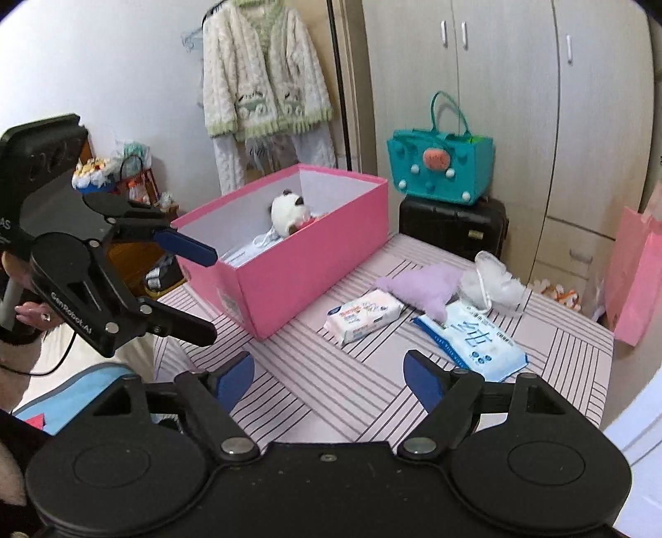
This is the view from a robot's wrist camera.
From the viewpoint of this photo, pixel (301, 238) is 34.6cm away.
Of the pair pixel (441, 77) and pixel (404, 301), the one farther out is pixel (441, 77).
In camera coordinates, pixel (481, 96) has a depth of 77.9cm.
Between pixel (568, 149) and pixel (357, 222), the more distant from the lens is pixel (568, 149).
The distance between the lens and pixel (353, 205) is 40.1cm.
